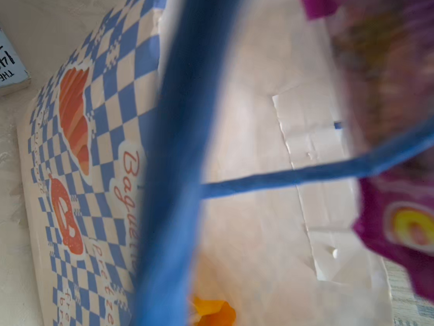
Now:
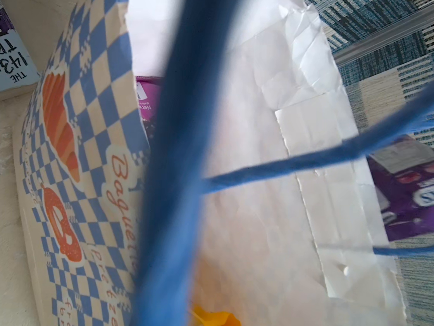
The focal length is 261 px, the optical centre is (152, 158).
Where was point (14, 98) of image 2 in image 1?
[2, 97]
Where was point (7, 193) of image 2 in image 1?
[0, 190]
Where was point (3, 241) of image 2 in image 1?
out of view
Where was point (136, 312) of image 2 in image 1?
on the gripper
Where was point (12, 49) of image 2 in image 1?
out of view
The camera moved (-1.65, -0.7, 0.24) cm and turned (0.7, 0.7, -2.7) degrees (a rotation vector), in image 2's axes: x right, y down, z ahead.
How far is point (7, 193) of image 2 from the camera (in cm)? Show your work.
In image 1: (0, 190)
Lens distortion: small
Without the rotation = (0, 190) rotated by (-0.7, -0.7, 2.7) degrees = (-6, 186)
Parallax in x = -6 - 7 = -13 px
Pixels from centre = -6 - 152 = -158 px
Depth = (focal length × move right - pixels from centre × move ahead) / parallax = (261 × (-1.65) - (-158) × 0.24) / (-13) = (-430.65 - (-37.92)) / (-13) = -392.73 / (-13) = 30.2 cm
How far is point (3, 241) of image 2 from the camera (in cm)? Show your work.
In image 1: out of view, so can't triangulate
Estimated depth ≈ 29.1 cm
